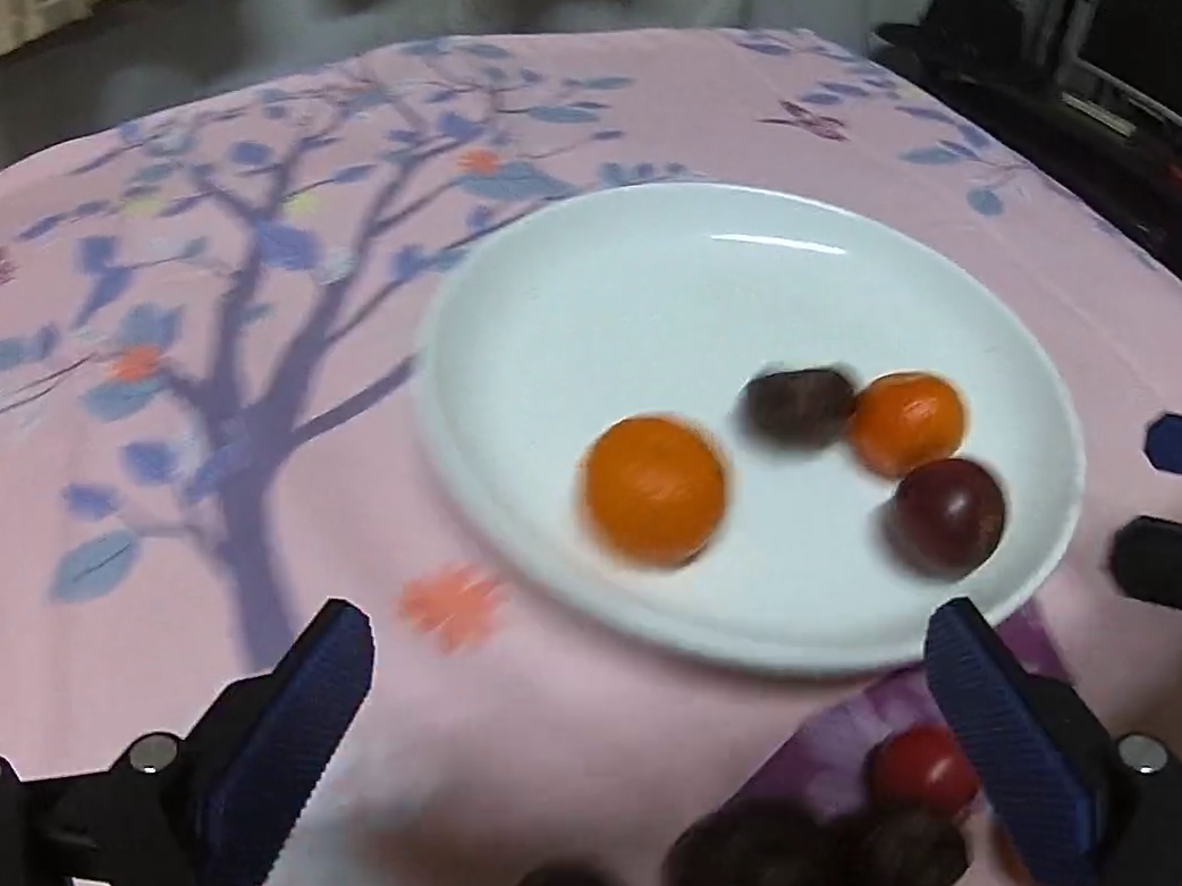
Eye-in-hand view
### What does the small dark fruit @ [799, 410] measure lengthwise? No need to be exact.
Approximately 40 millimeters.

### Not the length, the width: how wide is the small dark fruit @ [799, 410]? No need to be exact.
Approximately 27 millimeters.

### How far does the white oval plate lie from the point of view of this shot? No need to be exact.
Approximately 303 millimeters.

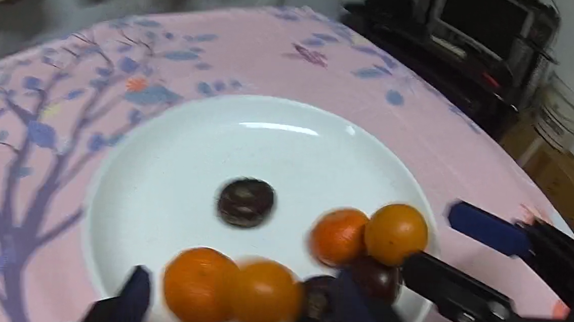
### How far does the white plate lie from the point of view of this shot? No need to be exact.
Approximately 240 millimeters.

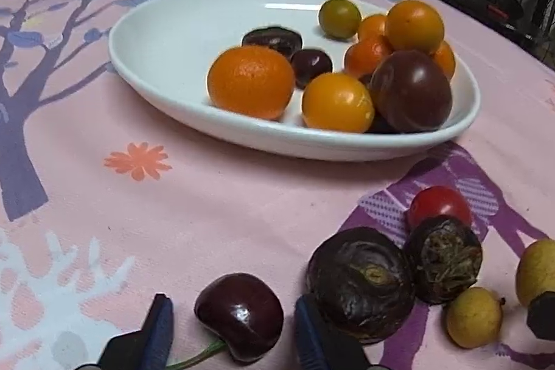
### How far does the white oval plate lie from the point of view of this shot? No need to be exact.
Approximately 253 millimeters.

